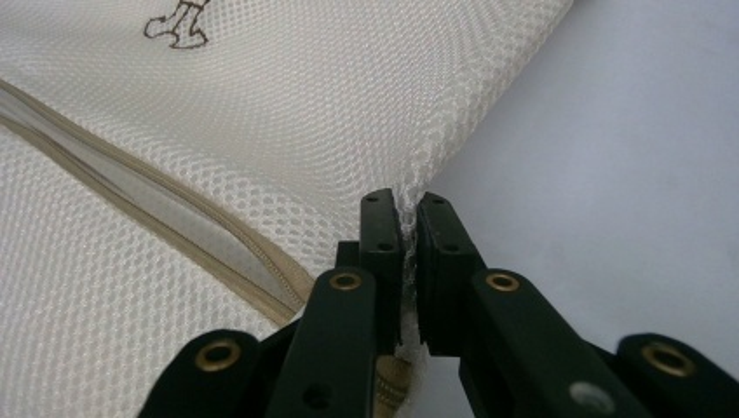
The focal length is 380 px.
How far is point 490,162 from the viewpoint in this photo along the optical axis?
0.500ft

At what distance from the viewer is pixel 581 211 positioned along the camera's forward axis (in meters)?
0.139

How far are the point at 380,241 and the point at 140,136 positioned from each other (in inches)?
5.37

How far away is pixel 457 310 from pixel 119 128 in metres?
0.168

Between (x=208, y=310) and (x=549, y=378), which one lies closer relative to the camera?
(x=549, y=378)

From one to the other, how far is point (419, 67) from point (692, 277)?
0.130 m

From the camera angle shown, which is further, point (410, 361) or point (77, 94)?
point (77, 94)

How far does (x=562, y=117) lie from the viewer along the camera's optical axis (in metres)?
0.159

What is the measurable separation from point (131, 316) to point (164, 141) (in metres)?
0.076

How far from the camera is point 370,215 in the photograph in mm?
94

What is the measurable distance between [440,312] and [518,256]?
7.0 centimetres

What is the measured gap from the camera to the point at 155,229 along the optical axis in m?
0.141

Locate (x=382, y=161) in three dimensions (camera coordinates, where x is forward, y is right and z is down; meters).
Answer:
(0.149, 0.005, -0.019)

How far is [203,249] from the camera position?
0.431ft

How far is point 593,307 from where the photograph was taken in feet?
0.406

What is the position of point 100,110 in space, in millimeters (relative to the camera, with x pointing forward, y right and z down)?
(176, -126, -46)

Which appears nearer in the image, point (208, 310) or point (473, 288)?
point (473, 288)

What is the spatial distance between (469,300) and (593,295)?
8.1cm

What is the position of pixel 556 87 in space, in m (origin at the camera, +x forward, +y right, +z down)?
(0.167, 0.083, -0.053)

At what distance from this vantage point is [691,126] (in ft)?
0.497

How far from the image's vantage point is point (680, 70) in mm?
165

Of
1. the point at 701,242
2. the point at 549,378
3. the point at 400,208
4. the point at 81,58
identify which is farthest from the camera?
the point at 81,58

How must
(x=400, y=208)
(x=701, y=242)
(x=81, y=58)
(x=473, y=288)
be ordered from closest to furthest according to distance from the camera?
(x=473, y=288) < (x=400, y=208) < (x=701, y=242) < (x=81, y=58)
